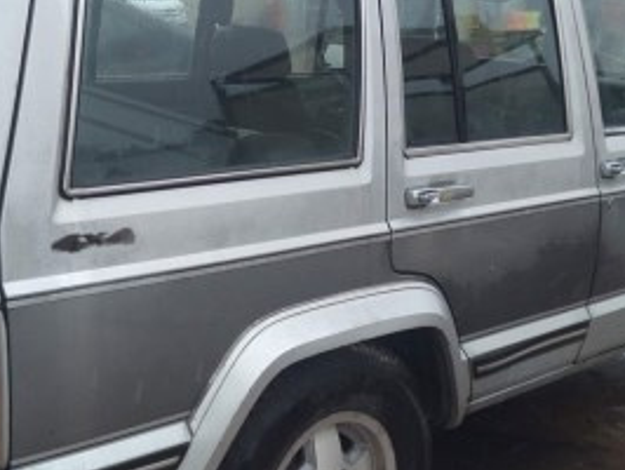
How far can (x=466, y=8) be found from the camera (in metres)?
3.06

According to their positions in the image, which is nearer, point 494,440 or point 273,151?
point 273,151

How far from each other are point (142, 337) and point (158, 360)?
0.25 ft

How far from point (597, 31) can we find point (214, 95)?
61.1 inches

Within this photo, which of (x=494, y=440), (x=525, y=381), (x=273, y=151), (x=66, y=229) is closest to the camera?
(x=66, y=229)

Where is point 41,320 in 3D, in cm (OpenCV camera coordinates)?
(-54, 17, 210)

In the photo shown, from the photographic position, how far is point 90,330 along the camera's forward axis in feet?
7.13

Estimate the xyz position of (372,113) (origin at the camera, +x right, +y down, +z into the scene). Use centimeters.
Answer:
(15, -31, 274)

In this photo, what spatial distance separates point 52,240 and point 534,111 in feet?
5.54

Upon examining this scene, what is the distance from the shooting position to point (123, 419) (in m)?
2.28

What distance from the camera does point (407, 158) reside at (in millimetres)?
2829

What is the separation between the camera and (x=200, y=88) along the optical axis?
2456mm

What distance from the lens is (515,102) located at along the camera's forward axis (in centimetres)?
321

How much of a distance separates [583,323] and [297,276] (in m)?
1.31

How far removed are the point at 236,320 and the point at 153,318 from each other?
0.23 m

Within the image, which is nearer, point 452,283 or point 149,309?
point 149,309

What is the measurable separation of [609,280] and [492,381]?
63cm

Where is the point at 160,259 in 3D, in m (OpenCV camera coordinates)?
(-0.32, 0.05, 2.27)

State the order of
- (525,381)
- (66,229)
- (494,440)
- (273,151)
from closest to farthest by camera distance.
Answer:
(66,229) → (273,151) → (525,381) → (494,440)

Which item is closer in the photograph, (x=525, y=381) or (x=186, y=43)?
(x=186, y=43)

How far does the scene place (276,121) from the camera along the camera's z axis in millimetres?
2590

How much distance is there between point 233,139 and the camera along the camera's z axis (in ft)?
8.19

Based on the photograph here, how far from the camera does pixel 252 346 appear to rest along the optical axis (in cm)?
245
